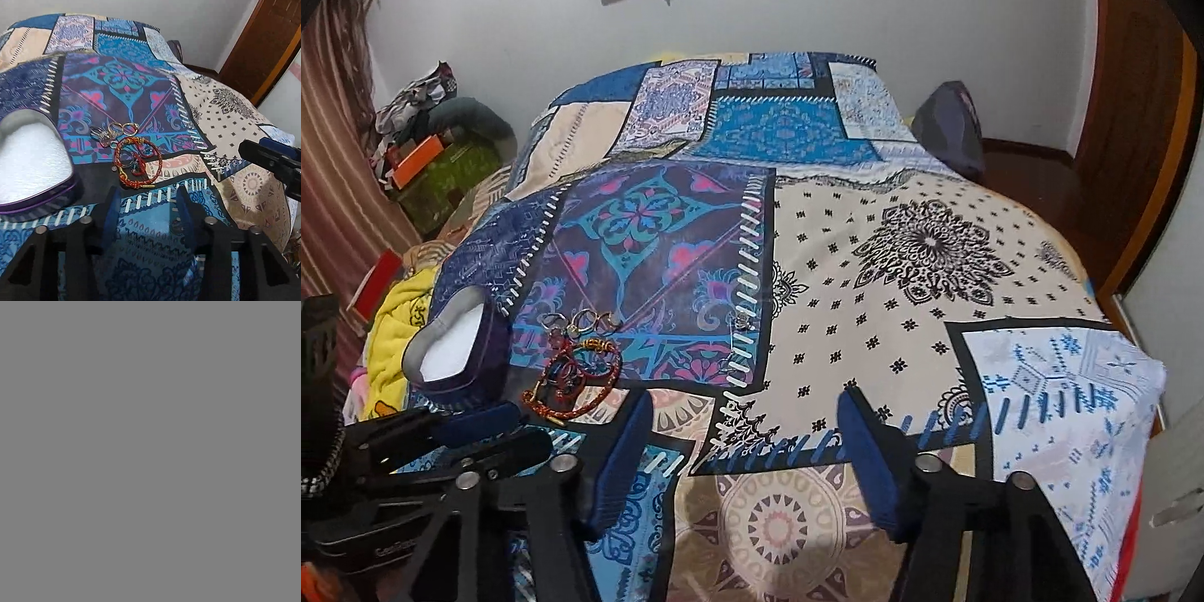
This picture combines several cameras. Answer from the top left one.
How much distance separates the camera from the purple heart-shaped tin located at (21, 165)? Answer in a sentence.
The purple heart-shaped tin located at (21, 165) lies at roughly 9.2 centimetres from the camera.
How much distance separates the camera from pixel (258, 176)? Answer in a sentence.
Pixel (258, 176) lies at roughly 16.7 centimetres from the camera.
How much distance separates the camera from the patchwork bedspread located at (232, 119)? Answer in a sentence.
The patchwork bedspread located at (232, 119) lies at roughly 22.7 centimetres from the camera.
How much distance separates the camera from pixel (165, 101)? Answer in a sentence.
Pixel (165, 101) lies at roughly 22.9 centimetres from the camera.
